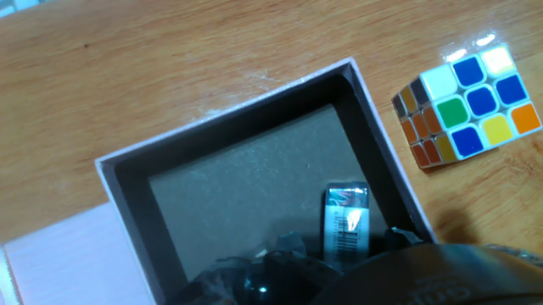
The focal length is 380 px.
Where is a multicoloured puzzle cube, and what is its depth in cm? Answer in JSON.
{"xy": [464, 107], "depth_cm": 22.1}
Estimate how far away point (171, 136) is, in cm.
20.2
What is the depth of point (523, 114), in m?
0.221
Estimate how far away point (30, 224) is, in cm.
26.4
